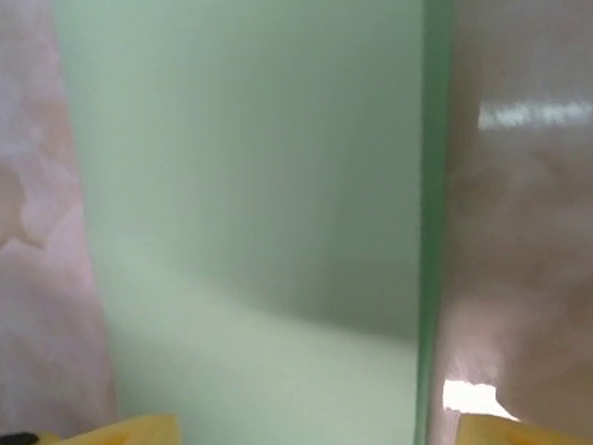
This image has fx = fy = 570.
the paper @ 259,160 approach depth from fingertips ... 0.040 m
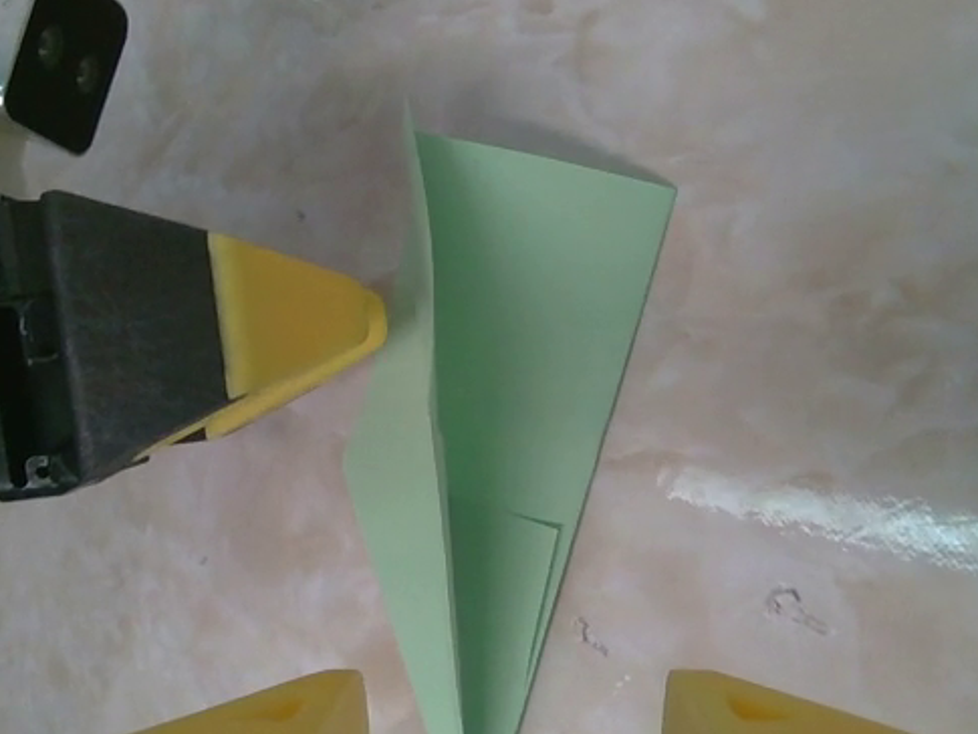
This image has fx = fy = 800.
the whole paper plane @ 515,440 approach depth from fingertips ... 0.128 m
